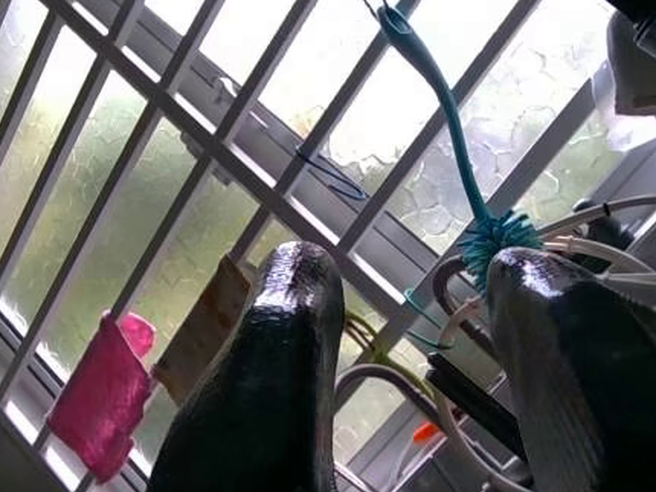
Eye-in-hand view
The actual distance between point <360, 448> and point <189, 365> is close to 25.1 cm.
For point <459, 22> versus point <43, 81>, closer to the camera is point <459, 22>.
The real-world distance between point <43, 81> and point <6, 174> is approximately 18.7 cm.
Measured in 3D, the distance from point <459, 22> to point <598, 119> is 18.1 cm.
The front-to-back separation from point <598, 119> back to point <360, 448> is 14.9 cm.
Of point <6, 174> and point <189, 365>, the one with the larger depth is point <6, 174>.
